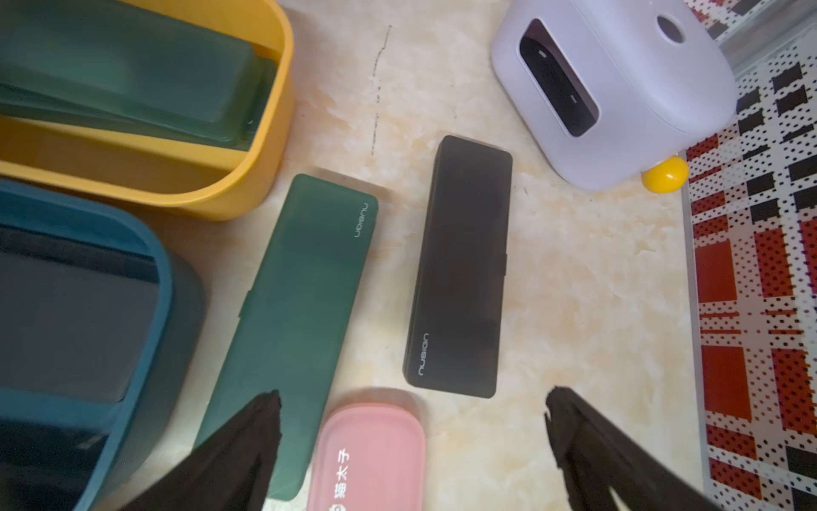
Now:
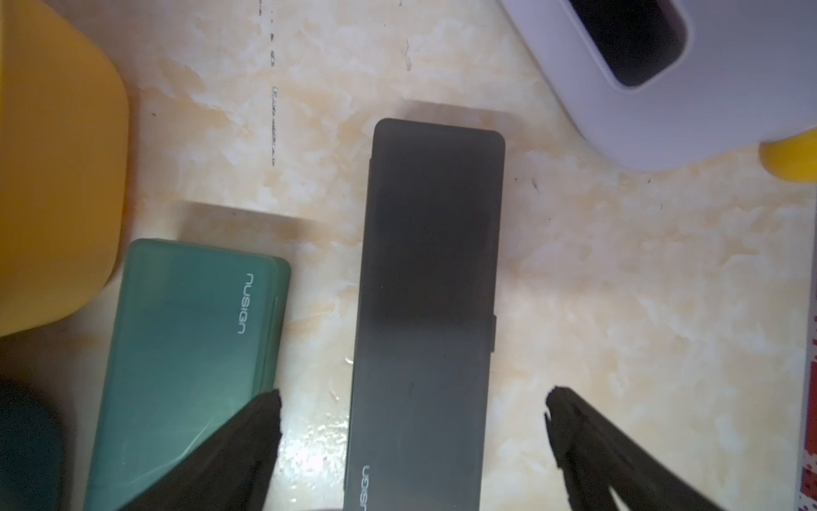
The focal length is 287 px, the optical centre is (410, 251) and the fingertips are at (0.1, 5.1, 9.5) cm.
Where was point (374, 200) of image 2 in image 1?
[439, 177]
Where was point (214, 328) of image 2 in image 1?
[338, 233]
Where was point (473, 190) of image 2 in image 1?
[495, 181]
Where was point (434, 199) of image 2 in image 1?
[473, 182]
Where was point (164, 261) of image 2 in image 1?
[314, 188]
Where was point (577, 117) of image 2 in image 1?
[549, 156]
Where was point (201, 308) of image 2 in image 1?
[333, 219]
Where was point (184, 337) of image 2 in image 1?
[319, 235]
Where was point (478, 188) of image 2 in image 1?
[498, 180]
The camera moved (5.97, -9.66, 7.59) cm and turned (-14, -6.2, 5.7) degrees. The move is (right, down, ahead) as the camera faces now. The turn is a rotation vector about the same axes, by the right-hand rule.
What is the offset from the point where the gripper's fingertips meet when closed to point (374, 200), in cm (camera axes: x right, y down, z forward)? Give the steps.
In image 1: (439, 177)
Lens distortion: small
With the camera's turn undone = (439, 177) rotated by (14, 6.2, -5.7) degrees = (463, 89)
Disparity in y = 89 − 200 = -111 px
Pixels from centre = 89 − 251 = -162 px
Depth = (focal length × move down − pixels from centre × move ahead) ÷ disparity = (287 × (-9.66) − (-162) × 7.59) ÷ (-111) = (-2772.42 − (-1229.58)) ÷ (-111) = -1542.84 ÷ (-111) = 13.9 cm
Right of the camera ≈ -1.8 cm
Down from the camera ≈ -2.3 cm
From the fingertips = (right, down, depth) − fingertips = (-1.8, -2.3, 13.9) − (0.1, 5.1, 9.5) = (-1.9, -7.4, 4.4) cm
Between the fingers? no
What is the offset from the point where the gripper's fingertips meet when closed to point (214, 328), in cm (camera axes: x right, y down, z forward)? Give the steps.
In image 1: (338, 233)
Lens distortion: small
With the camera's turn undone = (338, 233) rotated by (14, 6.2, -5.7) degrees = (363, 167)
Disparity in y = 167 − 328 = -161 px
Pixels from centre = 167 − 251 = -84 px
Depth = (focal length × move down − pixels from centre × move ahead) ÷ disparity = (287 × (-9.66) − (-84) × 7.59) ÷ (-161) = (-2772.42 − (-637.56)) ÷ (-161) = -2134.86 ÷ (-161) = 13.3 cm
Right of the camera ≈ -9.2 cm
Down from the camera ≈ 3.3 cm
From the fingertips = (right, down, depth) − fingertips = (-9.2, 3.3, 13.3) − (0.1, 5.1, 9.5) = (-9.3, -1.8, 3.8) cm
Between the fingers? no
